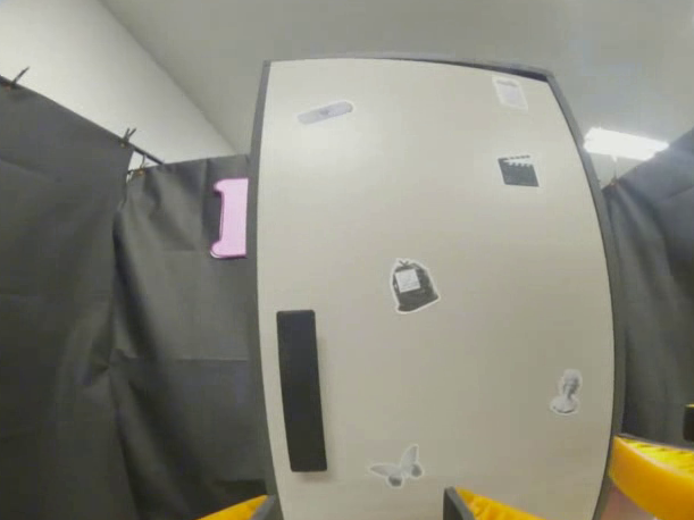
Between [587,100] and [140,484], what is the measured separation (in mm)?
3091

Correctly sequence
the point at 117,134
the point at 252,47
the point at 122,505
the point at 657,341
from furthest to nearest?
the point at 252,47 > the point at 117,134 > the point at 657,341 > the point at 122,505

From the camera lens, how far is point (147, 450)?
743mm

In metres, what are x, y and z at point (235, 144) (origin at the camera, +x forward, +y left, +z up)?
(2.724, 0.896, 1.080)

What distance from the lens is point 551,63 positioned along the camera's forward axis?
1.550 metres

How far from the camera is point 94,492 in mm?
572

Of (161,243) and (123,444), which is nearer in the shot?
(123,444)

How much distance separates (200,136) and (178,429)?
2.041 metres

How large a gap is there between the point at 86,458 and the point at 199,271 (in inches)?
26.31

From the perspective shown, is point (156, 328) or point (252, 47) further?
point (252, 47)

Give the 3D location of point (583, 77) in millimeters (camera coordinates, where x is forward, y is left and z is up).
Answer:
(1591, -1373, 1328)

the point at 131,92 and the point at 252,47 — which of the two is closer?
the point at 131,92

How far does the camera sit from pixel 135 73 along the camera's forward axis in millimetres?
1386

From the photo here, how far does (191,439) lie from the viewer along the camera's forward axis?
2.538ft

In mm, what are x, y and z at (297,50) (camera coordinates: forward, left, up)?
(1700, 287, 1338)

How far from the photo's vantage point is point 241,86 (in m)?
1.989

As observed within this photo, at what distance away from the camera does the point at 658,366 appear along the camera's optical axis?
0.782m

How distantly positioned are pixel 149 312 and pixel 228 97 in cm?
184.7

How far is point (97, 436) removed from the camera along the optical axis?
2.181ft

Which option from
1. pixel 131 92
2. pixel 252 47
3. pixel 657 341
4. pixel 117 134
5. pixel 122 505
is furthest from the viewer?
pixel 252 47

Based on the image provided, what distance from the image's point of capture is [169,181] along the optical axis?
42.36 inches

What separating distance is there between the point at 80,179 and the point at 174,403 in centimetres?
76.8

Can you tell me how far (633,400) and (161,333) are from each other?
1.437 m
